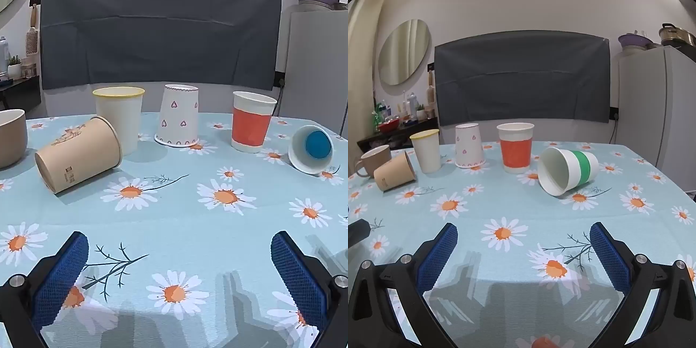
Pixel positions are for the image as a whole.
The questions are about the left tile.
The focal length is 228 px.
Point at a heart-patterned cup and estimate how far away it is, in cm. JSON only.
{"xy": [178, 119], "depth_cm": 34.3}
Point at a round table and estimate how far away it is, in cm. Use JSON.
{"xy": [179, 232], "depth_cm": 19.6}
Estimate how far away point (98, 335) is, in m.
0.11
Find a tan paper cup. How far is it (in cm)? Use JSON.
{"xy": [78, 160], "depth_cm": 22.1}
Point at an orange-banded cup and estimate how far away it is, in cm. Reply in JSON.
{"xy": [251, 121], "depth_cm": 33.1}
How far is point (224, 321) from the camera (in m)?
0.12
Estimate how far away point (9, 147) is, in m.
0.25
